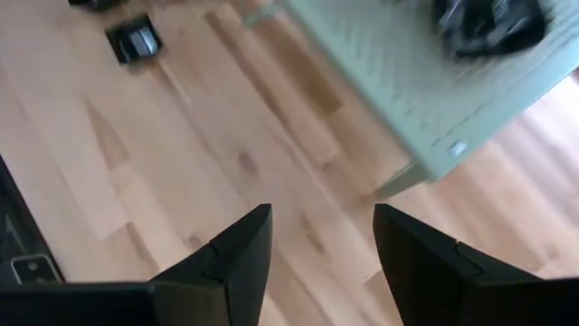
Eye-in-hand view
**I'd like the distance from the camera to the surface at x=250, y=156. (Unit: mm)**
388

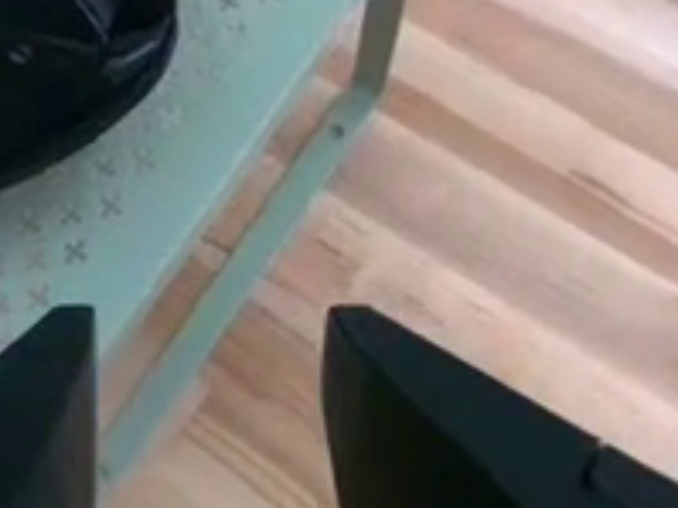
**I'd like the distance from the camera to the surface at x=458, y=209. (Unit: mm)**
471

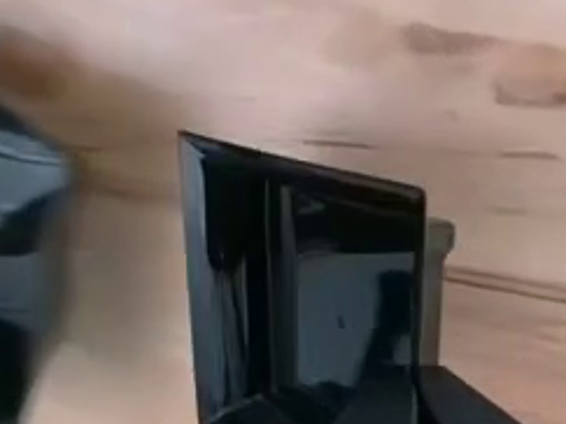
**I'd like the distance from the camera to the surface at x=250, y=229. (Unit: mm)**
127

